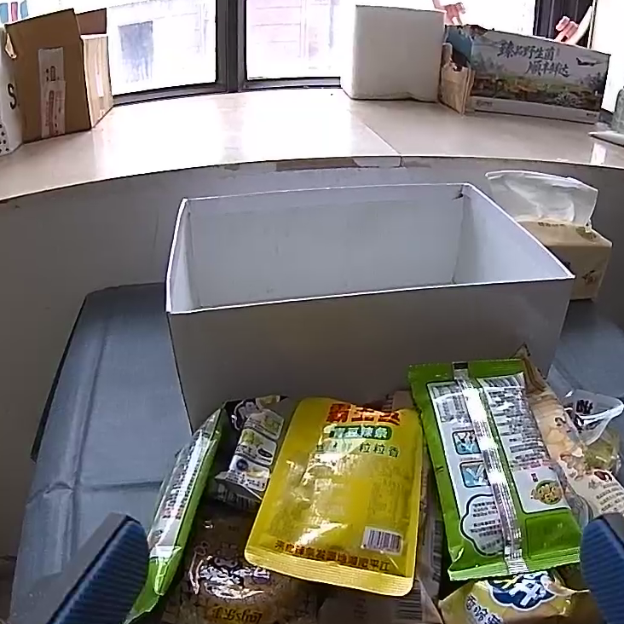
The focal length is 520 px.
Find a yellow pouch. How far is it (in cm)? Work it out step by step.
Location: (338, 516)
Edges: (268, 483), (419, 505)
Size in pixels = sqrt((419 - 268)^2 + (505 - 483)^2) = 153 px
Physical size ≈ 8.6 cm
Distance = focal length * physical size / size in pixels = 520 * 8.6 / 153 = 29.2 cm
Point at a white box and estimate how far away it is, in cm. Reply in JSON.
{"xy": [286, 312], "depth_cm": 32.1}
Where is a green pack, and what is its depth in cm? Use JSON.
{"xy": [504, 500], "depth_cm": 26.8}
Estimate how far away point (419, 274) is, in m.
0.56
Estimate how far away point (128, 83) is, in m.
0.88
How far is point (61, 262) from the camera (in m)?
0.52
